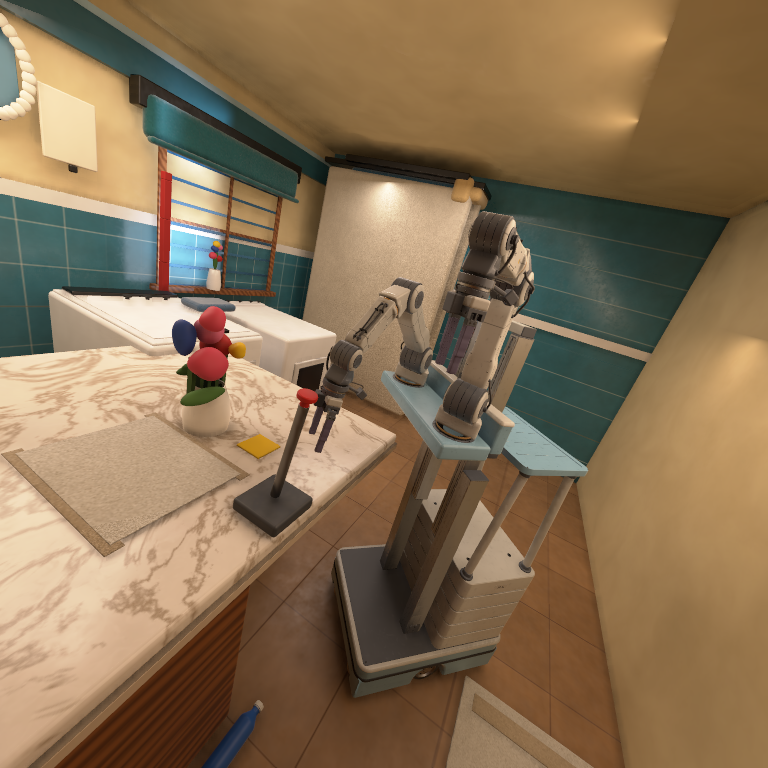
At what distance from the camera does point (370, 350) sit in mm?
3720

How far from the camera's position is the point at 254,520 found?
858 mm

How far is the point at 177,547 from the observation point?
757mm

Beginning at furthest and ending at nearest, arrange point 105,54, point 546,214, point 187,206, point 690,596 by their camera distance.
1. point 546,214
2. point 187,206
3. point 105,54
4. point 690,596

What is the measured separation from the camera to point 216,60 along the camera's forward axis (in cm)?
240.3

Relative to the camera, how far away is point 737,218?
8.065 feet

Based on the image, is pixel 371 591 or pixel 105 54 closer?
pixel 371 591

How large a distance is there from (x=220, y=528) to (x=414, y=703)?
1.218m

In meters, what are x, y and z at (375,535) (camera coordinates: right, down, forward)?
(-0.056, 0.990, 2.108)

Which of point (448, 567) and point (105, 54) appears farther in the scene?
point (105, 54)

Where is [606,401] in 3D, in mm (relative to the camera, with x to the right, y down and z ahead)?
(2214, 174, 3210)

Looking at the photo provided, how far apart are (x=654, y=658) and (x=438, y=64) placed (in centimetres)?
307.9

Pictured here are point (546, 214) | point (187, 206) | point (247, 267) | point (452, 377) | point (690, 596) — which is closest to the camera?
point (452, 377)

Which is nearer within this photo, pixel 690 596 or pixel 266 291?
pixel 690 596

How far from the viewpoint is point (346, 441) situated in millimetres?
1369

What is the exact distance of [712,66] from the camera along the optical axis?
4.171ft

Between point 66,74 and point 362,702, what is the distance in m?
3.600

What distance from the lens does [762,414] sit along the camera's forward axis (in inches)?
55.98

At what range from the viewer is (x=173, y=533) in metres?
0.786

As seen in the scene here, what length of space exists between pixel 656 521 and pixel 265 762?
2.145 meters

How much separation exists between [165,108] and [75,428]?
237.9 centimetres

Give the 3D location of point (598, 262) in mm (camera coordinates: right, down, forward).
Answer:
(2001, -1133, 3009)

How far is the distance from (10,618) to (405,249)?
338.0 centimetres
